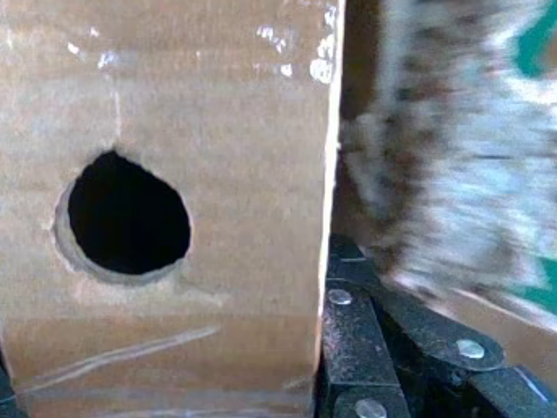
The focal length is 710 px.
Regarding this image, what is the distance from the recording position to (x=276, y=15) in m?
0.089

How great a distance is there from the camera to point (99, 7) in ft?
0.282

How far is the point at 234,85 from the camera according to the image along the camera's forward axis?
9.2 centimetres

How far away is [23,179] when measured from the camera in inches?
3.66

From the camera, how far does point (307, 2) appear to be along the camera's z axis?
0.089 m

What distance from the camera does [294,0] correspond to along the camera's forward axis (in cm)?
8.9

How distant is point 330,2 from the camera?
9.0 cm
